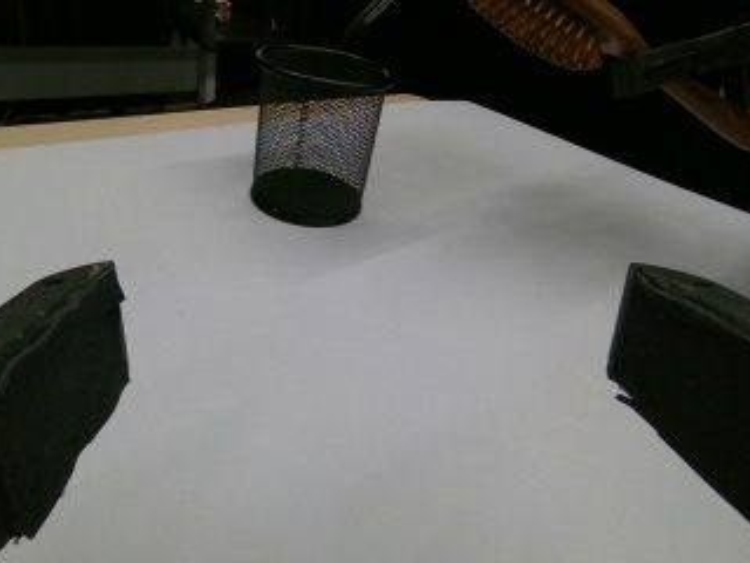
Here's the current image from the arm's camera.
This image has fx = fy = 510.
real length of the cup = 12.7 centimeters.
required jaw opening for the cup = 7.5 centimeters.
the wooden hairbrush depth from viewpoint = 32.1 centimeters.
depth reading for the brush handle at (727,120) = 32.4 centimeters.
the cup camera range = 29.6 centimeters.
